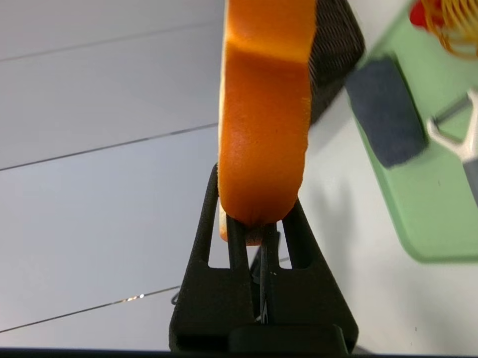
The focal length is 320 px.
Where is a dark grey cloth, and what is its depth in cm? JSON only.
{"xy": [383, 108], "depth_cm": 36.2}
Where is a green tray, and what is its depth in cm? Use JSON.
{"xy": [438, 224], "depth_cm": 36.6}
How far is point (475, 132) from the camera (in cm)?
29.0
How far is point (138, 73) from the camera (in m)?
0.712
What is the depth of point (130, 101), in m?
0.759
